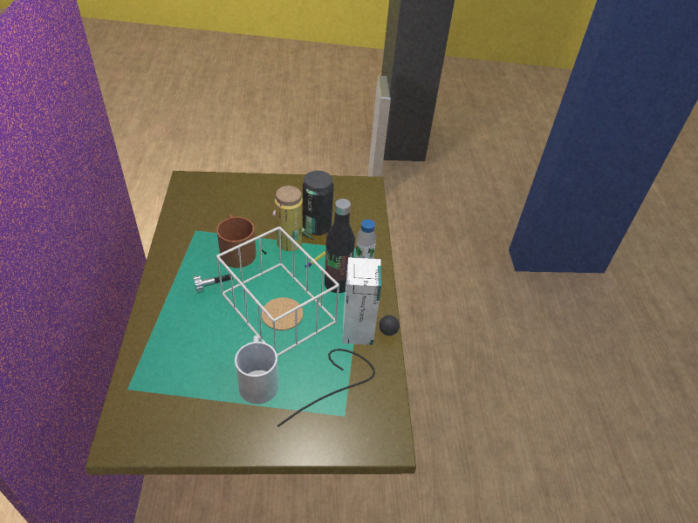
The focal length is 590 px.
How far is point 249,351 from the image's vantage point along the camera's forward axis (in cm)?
108.3

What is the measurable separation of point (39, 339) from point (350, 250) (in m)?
0.620

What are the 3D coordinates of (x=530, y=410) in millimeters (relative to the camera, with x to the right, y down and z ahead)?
(643, 528, 2082)

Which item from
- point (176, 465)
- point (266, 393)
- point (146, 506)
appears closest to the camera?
point (176, 465)

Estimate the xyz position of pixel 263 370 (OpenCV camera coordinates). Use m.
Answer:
(-0.166, 0.212, 1.133)

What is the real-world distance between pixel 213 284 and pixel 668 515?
1.607 metres

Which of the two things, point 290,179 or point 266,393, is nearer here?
point 266,393

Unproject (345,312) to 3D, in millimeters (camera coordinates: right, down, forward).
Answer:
(-6, 98, 1123)

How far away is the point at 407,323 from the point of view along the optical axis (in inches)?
91.50

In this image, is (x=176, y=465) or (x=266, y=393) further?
(x=266, y=393)

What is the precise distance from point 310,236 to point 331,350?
0.329 metres

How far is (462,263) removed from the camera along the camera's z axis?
2579mm

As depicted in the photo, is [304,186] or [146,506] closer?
[304,186]

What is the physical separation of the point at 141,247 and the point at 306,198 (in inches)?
26.81

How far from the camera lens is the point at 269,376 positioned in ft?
3.405

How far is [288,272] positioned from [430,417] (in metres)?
0.982

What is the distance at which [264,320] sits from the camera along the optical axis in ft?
4.003

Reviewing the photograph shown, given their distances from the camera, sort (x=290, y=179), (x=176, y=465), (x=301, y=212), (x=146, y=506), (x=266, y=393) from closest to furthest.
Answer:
(x=176, y=465) < (x=266, y=393) < (x=301, y=212) < (x=290, y=179) < (x=146, y=506)

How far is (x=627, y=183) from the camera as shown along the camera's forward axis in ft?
7.300

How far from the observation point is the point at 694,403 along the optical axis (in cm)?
214.2

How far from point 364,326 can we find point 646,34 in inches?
54.19

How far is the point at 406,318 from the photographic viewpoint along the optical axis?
234.2cm

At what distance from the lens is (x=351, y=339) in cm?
118.4
